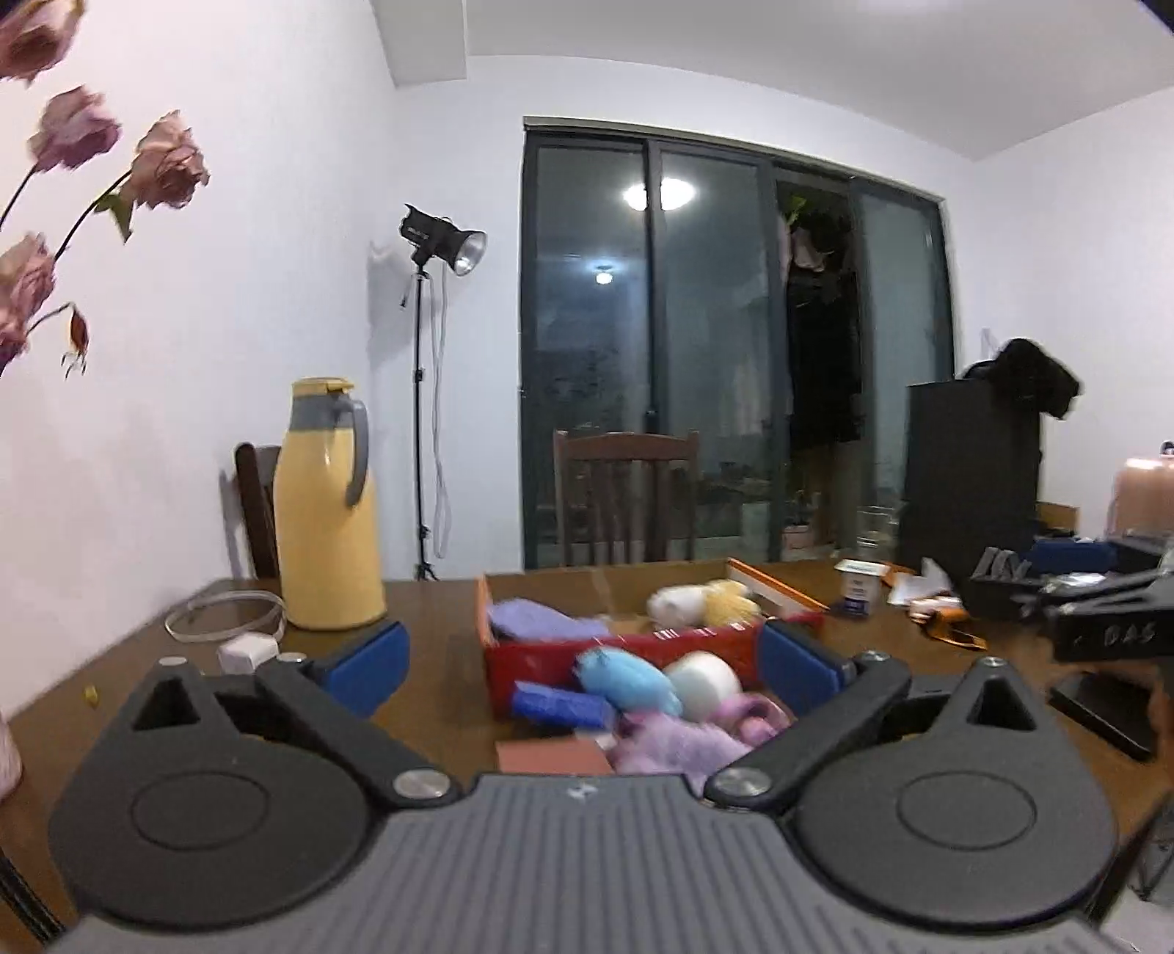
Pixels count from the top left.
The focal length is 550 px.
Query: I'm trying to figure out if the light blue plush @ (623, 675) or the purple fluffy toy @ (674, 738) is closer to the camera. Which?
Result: The purple fluffy toy.
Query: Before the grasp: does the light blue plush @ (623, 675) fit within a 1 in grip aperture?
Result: No.
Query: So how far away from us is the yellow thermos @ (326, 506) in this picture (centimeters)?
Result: 60.5 cm.
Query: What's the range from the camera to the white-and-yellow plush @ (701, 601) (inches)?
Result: 24.6 in.
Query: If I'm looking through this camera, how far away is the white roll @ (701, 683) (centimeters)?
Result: 40.4 cm.
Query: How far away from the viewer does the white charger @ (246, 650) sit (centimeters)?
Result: 47.4 cm.
